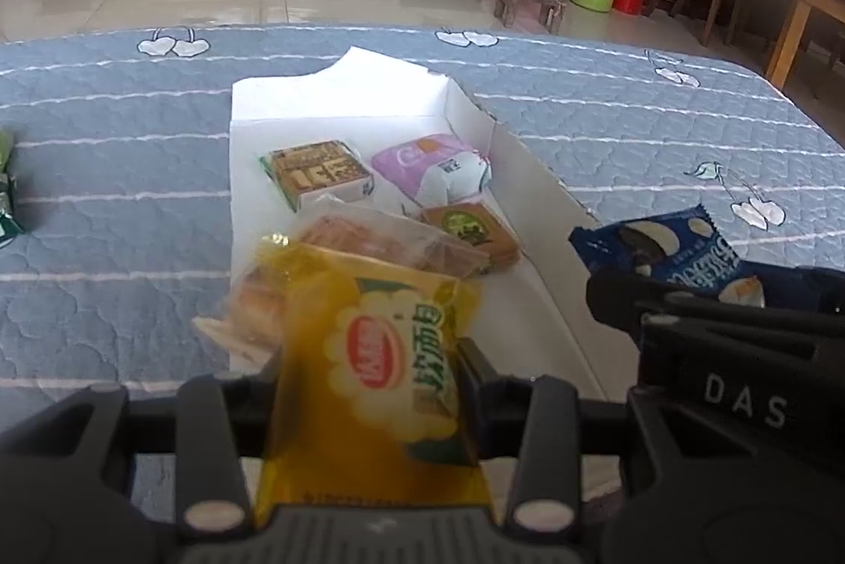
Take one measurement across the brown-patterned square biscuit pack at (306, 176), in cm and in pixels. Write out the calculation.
Actual size ≈ 5.4 cm
Edge pixels: (275, 182), (365, 166)
Size in the image = √((365 - 275)² + (182 - 166)²) = 91 px
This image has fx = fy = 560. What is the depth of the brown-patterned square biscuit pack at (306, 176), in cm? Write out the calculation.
Distance from the camera = focal length × actual size / size in the image = 560 × 5.4 / 91 = 33.2 cm
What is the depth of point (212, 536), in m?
0.056
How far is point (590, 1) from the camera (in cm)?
269.7
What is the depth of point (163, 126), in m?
0.381
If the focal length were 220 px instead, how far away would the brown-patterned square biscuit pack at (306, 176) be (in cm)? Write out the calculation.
Distance from the camera = focal length × actual size / size in the image = 220 × 5.4 / 91 = 13.1 cm
